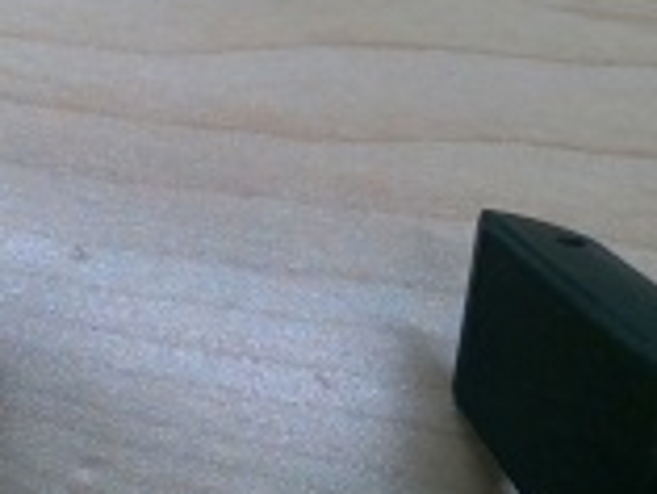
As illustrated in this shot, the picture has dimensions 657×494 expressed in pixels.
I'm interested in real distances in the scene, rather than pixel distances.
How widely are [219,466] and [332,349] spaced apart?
21 mm

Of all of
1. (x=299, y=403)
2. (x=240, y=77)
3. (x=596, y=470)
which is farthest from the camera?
(x=240, y=77)

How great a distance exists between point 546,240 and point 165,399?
0.151ft

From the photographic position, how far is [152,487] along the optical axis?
4.02 inches

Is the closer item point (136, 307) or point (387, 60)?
point (136, 307)

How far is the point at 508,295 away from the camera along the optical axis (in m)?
0.09

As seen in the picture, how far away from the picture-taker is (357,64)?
0.451 feet

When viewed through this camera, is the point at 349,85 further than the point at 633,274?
Yes

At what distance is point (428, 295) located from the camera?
4.78 inches

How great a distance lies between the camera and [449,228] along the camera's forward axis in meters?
0.13

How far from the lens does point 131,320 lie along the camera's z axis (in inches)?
4.38

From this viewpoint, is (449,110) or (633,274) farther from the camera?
(449,110)

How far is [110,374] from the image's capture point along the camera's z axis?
0.352 ft

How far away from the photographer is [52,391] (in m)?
0.10

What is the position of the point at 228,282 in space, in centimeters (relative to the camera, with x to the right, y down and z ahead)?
(-1.3, 0.5, 11.6)

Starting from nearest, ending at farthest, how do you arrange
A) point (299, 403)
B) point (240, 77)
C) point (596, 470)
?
point (596, 470) < point (299, 403) < point (240, 77)

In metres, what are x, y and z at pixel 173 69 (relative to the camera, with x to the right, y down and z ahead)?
(-0.023, -0.026, 0.131)

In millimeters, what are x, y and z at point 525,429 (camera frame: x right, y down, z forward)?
(17, 17, 89)

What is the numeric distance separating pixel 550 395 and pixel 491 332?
0.01 meters

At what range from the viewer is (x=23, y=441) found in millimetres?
101

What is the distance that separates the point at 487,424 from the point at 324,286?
1.03 inches

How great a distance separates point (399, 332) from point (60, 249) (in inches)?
1.74
